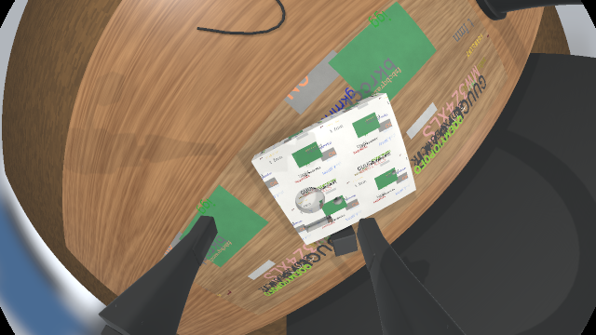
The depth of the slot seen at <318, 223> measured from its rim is 1.2 cm.
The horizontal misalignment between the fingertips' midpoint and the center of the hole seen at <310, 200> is 5.1 cm.
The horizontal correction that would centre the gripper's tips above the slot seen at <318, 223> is 8.6 cm.
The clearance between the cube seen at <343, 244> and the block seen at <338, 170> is 0.5 cm.
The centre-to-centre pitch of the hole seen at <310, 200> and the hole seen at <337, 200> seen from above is 3.2 cm.
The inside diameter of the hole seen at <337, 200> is 1.0 cm.
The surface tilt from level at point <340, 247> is 1 deg.
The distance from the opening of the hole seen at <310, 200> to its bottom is 1.1 cm.
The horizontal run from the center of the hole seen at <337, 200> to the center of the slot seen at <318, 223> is 3.8 cm.
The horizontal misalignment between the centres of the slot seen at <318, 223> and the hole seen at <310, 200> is 3.5 cm.
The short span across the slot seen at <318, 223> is 1.1 cm.
